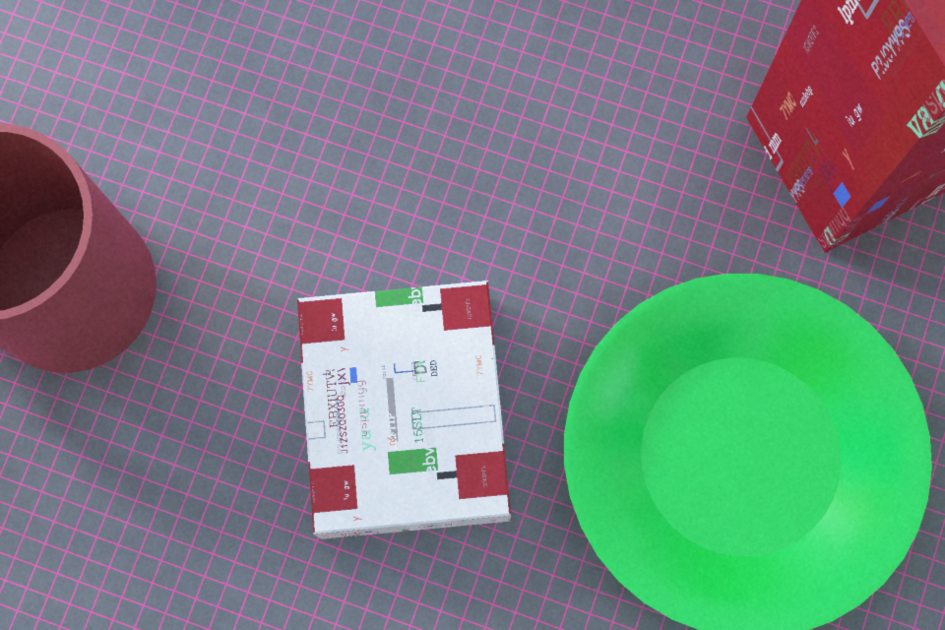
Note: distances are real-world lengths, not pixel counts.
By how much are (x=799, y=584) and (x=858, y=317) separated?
107 millimetres

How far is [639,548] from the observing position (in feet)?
1.895

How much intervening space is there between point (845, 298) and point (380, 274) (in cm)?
19.1

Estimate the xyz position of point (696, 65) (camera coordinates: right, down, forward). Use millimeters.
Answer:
(95, -106, 634)

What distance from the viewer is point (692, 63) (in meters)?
0.635

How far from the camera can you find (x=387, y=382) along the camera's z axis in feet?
1.894

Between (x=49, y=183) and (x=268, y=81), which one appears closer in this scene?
(x=49, y=183)

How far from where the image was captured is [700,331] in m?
0.598

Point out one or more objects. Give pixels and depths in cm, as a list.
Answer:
- box (403, 410): 57.5 cm

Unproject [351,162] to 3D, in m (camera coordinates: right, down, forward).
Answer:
(-0.051, -0.064, 0.627)

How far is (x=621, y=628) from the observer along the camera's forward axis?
0.584 meters

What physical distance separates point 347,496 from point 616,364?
118mm

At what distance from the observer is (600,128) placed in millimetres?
629

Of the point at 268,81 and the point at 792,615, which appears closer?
the point at 792,615

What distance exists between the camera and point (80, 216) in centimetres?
62.0

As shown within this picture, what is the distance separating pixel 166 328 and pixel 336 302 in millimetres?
79

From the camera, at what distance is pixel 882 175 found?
519 mm
